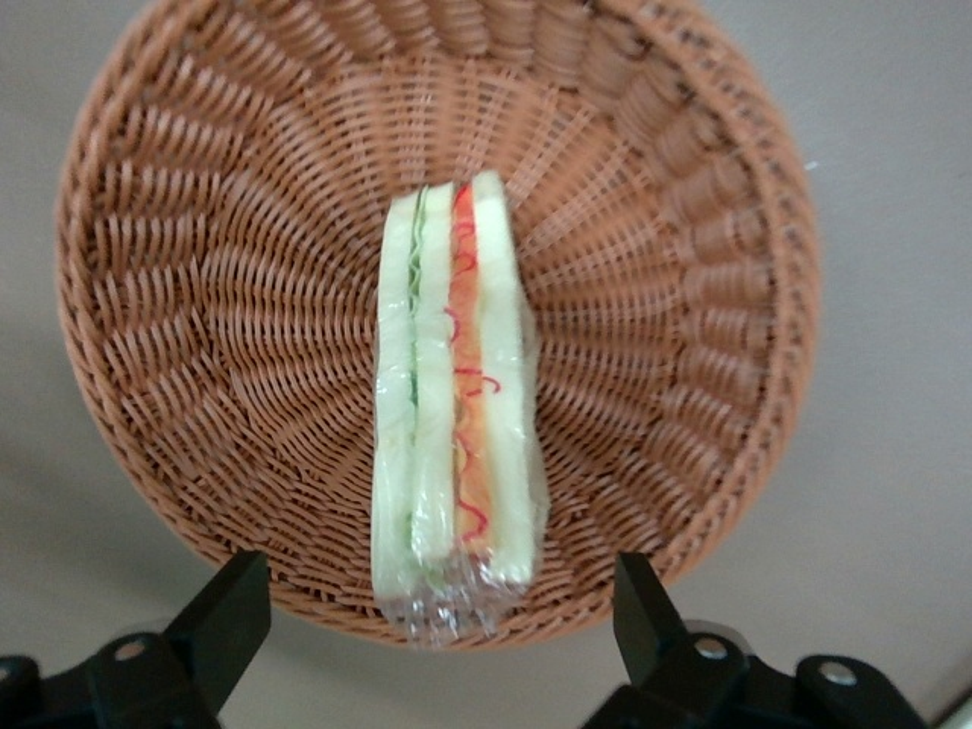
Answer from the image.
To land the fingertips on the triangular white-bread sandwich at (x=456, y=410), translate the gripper 0.002 m to the right, 0.036 m up and 0.027 m forward.
